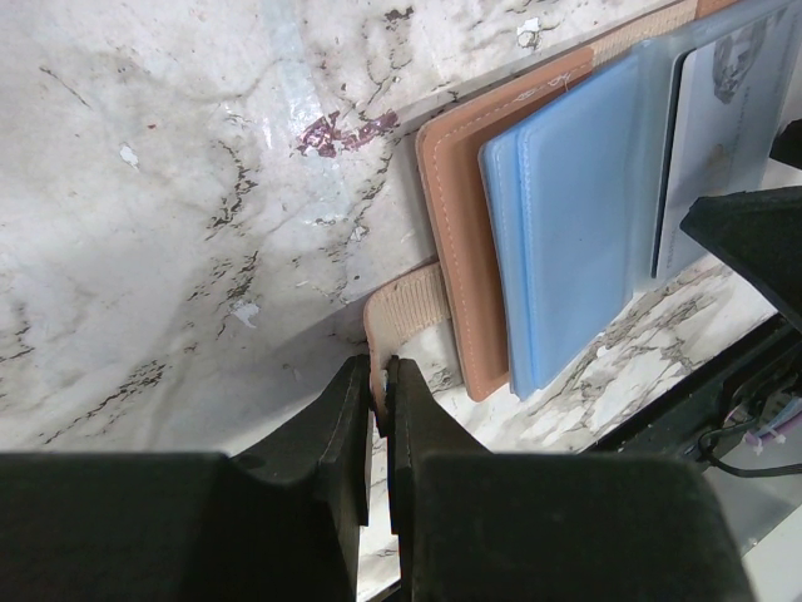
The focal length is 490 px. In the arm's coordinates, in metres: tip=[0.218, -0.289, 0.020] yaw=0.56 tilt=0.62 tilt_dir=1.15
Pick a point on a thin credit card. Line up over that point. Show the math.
Thin credit card: at (733, 82)
Going straight down, the gripper lands at: (373, 358)
Offset right in the image ≈ 0.124 m
Offset up in the image ≈ 0.073 m
Image right, in the arm's axes = (cos(yaw), sin(yaw)) = (cos(0.56), sin(0.56)) = (0.847, 0.531)
Image up, in the arm's axes = (-sin(yaw), cos(yaw)) = (-0.531, 0.847)
Move = offset right * image right + offset up * image up = 0.124 * (0.847, 0.531) + 0.073 * (-0.531, 0.847) = (0.066, 0.128) m
Goal = tip + move = (0.218, -0.289) + (0.066, 0.128) = (0.284, -0.161) m
Length of the move = sqrt(0.066^2 + 0.128^2) = 0.144 m
Lined up to begin with (within 0.02 m)? 0.144 >= 0.02, so no
